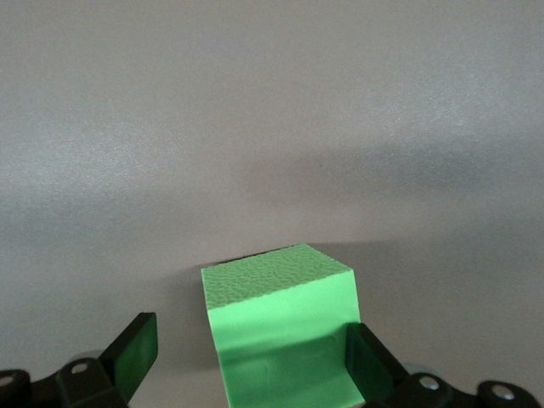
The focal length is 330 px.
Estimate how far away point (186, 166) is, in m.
0.182
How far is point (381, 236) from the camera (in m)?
0.191
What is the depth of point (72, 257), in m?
0.185
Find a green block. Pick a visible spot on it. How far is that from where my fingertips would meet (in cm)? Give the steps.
Where the fingertips would meet: pixel (253, 332), depth ≈ 16.4 cm
Green block: pixel (282, 306), depth ≈ 13.1 cm
Ahead = object depth − fingertip depth = 13.1 − 16.4 = -3.3 cm
Right of the fingertips ≈ 1.3 cm
Down from the fingertips ≈ -2.3 cm
Total distance = √(ahead² + right² + down²) = √((-3.3)² + 1.3² + (-2.3)²) = 4.2 cm
